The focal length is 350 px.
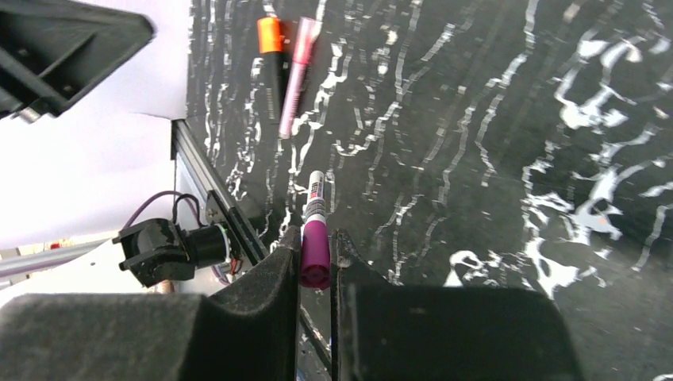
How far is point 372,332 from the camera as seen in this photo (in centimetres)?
3.1

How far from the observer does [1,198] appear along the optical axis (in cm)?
60.5

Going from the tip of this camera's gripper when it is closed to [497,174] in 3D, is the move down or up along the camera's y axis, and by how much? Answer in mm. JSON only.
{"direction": "up", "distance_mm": 29}

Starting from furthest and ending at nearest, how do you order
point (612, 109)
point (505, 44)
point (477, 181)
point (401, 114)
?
point (401, 114) → point (477, 181) → point (505, 44) → point (612, 109)

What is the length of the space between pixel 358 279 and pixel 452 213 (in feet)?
0.519

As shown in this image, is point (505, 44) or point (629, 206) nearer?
point (629, 206)

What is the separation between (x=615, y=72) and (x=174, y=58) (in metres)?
0.639

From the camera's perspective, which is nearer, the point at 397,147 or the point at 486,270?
the point at 486,270

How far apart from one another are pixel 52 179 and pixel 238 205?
402 mm

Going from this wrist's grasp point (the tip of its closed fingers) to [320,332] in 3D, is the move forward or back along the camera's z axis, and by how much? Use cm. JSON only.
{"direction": "back", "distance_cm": 10.2}

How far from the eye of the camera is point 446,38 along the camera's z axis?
0.211 metres

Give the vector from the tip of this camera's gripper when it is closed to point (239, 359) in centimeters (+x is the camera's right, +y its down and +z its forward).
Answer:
(-0.5, 0.4, -10.5)

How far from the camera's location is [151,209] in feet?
2.556

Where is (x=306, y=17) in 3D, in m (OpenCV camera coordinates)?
(-0.028, -0.164, 0.317)

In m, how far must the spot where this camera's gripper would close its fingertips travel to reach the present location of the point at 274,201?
0.281

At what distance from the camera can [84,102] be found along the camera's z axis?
1.922 ft

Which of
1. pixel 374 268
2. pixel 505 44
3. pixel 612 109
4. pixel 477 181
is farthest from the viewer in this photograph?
pixel 374 268

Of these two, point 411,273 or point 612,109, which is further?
point 411,273

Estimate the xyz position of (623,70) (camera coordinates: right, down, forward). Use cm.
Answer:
(12.5, -5.4, 14.8)

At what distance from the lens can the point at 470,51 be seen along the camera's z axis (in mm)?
201

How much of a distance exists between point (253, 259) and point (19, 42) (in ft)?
1.142

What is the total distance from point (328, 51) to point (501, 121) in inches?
6.67

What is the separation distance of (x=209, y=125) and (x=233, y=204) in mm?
137

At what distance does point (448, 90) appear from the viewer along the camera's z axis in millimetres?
215

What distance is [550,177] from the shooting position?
17.8cm

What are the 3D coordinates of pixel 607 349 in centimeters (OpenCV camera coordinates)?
(13.5, 7.7, 16.9)

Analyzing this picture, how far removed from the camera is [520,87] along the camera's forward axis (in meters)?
0.182
